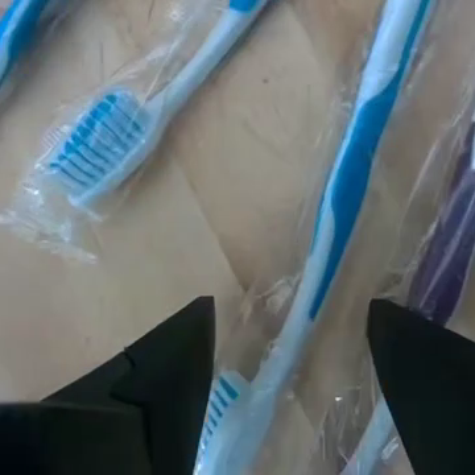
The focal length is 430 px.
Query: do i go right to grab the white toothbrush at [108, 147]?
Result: No
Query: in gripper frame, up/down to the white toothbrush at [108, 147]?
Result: A correction of 4.0 cm up.
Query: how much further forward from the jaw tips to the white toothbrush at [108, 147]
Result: Something like 2.3 cm.
